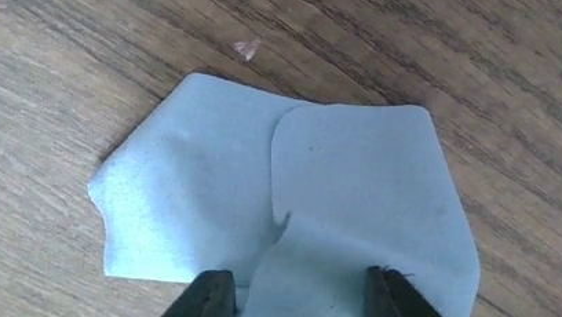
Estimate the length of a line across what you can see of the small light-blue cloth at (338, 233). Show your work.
True size ≈ 8.0 cm
Endpoints: (145, 122), (469, 309)
Apparent size = √((469 - 145)² + (309 - 122)²) = 374 px
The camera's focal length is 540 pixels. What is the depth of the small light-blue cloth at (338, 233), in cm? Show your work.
Depth = focal length · true size / apparent size = 540 · 8.0 / 374 = 11.6 cm
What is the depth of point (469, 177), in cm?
15.3
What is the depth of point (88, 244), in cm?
14.0
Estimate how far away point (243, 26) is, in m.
0.129
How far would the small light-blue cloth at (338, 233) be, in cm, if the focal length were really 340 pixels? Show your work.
Depth = focal length · true size / apparent size = 340 · 8.0 / 374 = 7.3 cm
